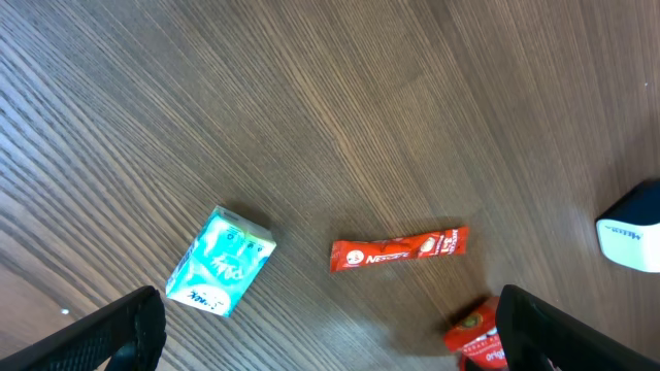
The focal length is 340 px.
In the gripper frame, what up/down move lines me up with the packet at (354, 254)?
It's 11.3 centimeters down in the gripper's frame.
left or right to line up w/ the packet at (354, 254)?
Right for the packet at (354, 254).
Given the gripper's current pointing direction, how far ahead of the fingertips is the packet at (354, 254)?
Something like 17.0 centimeters.
